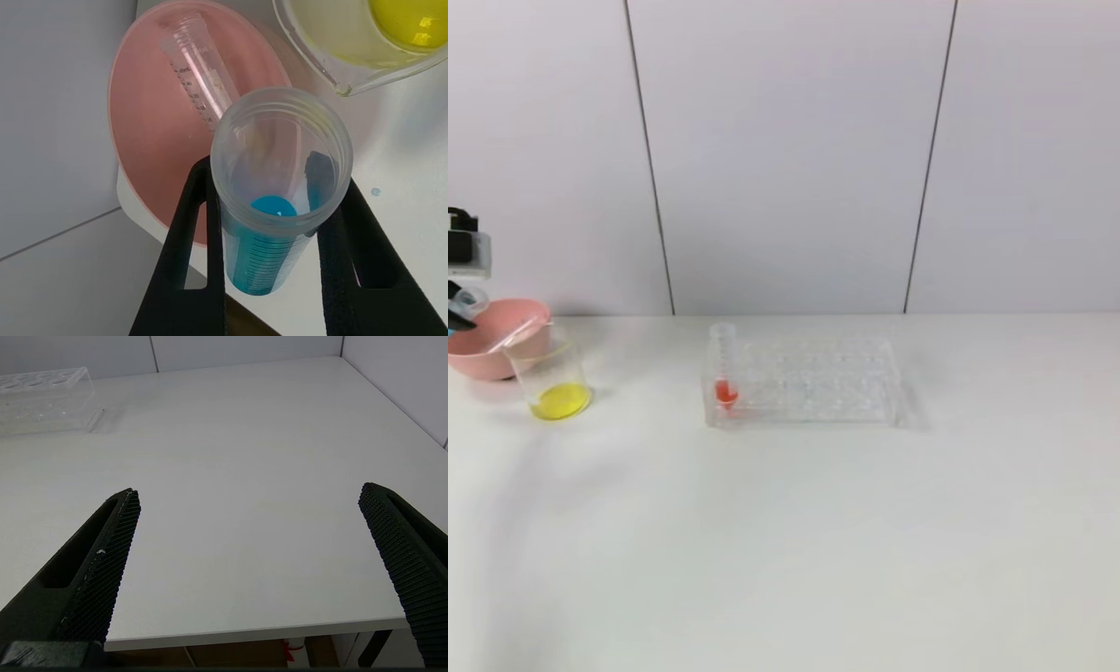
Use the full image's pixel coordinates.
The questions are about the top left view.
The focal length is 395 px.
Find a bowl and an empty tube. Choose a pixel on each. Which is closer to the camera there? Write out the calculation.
Bowl: pixel (141, 124), depth ≈ 28.5 cm
Empty tube: pixel (198, 68), depth ≈ 23.5 cm
Compare the depths: 23.5 < 28.5
Closer to the camera: empty tube
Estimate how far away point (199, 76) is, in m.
0.237
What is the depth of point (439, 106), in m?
0.222
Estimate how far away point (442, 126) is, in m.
0.225
